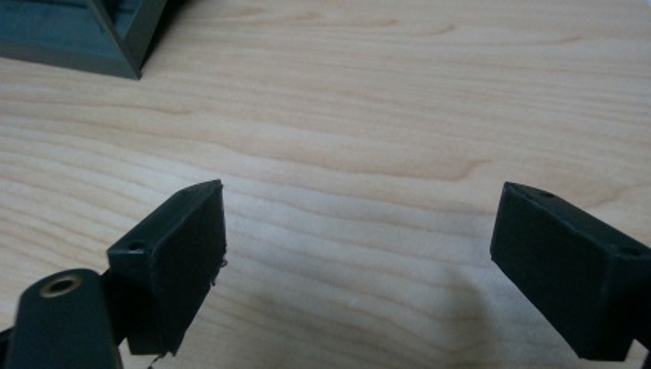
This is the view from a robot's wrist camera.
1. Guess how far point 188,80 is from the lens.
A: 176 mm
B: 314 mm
A
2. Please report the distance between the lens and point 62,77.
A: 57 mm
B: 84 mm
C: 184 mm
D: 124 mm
C
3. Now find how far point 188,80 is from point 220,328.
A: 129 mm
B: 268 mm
A
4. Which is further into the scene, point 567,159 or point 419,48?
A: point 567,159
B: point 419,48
B
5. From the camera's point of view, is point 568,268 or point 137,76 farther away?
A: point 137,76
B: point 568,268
A
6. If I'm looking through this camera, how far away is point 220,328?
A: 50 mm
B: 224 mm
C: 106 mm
C
